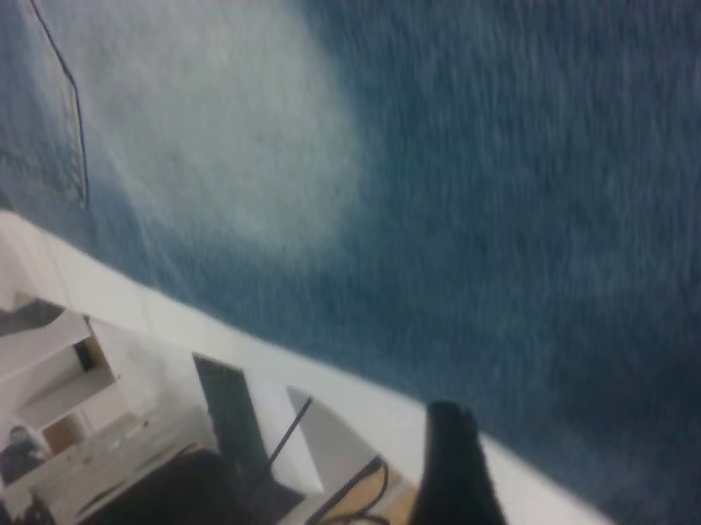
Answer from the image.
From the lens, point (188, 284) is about 25.7 centimeters away.
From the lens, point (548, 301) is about 14.4 centimeters away.
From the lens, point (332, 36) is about 15.3 centimeters away.
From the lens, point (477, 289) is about 15.7 centimeters away.
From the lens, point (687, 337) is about 12.6 centimeters away.
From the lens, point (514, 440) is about 17.0 centimeters away.
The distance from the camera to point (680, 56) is 10.7 centimeters.
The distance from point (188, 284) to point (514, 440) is 14.0 centimeters.
